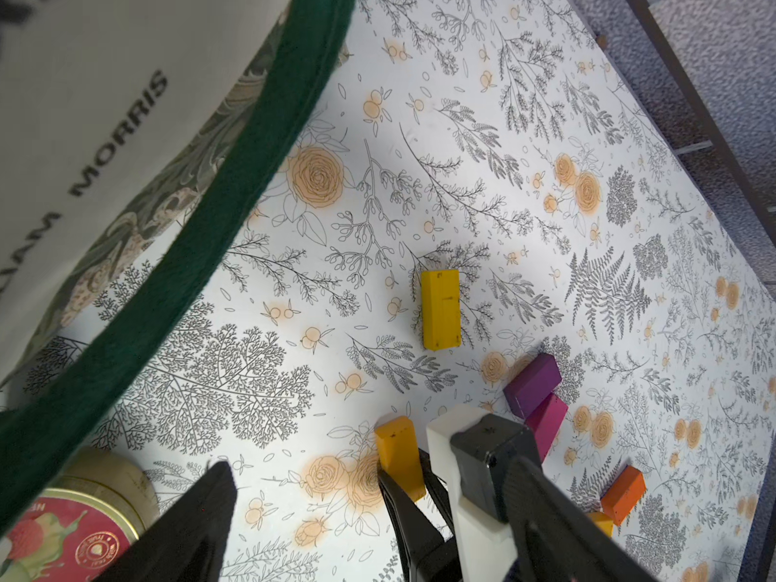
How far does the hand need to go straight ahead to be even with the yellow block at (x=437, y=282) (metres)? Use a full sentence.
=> Along the gripper's pointing direction, the yellow block at (x=437, y=282) lies ahead of the fingertips by 0.170 m.
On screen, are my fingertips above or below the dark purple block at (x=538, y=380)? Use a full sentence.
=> In the image, the fingertips are below the dark purple block at (x=538, y=380).
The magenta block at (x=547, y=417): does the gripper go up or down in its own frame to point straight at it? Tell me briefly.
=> Move the gripper down.
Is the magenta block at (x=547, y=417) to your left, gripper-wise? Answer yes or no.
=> no
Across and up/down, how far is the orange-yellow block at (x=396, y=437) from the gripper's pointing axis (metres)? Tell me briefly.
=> Move the gripper 0.023 m right and 0.121 m down.
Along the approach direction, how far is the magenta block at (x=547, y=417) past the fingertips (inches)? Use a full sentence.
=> The axial distance from the jaws to the magenta block at (x=547, y=417) is 6.6 in.
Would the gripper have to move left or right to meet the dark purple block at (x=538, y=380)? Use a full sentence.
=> Measured against the claw, the dark purple block at (x=538, y=380) lies right.
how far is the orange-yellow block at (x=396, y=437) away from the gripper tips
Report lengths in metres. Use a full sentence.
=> The straight-line distance between the gripper tips and the orange-yellow block at (x=396, y=437) is 0.168 m.
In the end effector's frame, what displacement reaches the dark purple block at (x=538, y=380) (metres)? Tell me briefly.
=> You'd move 0.162 m right, 0.124 m down and 0.177 m forward.
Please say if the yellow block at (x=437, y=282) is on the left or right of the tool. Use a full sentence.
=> Measured against the claw, the yellow block at (x=437, y=282) lies right.
